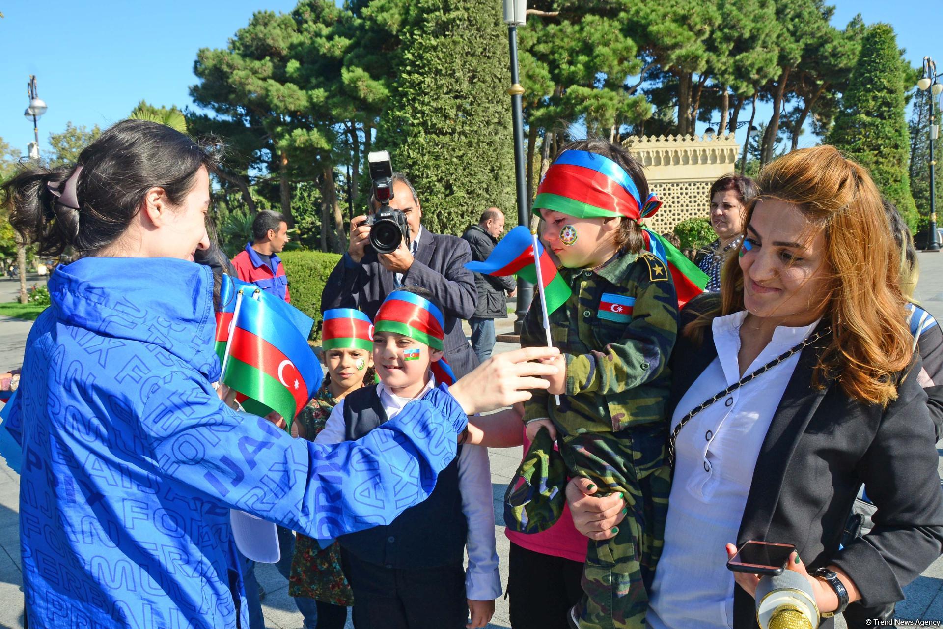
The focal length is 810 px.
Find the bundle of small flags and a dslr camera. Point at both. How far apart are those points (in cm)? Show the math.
Bundle of small flags: at (265, 351), depth ≈ 129.8 cm
Dslr camera: at (386, 215), depth ≈ 227.3 cm
Offset across the image ≈ 34.9 cm
Depth offset = 227.3 - 129.8 = 97.5 cm
Distance = √(offset across the image² + depth offset²) = √(34.9² + 97.5²) = 103.6 cm
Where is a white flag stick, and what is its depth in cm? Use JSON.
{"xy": [542, 298], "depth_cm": 141.2}
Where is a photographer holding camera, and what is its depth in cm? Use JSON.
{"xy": [403, 262], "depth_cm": 230.6}
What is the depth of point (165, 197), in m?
1.191
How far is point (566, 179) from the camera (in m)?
1.431
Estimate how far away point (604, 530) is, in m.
1.323
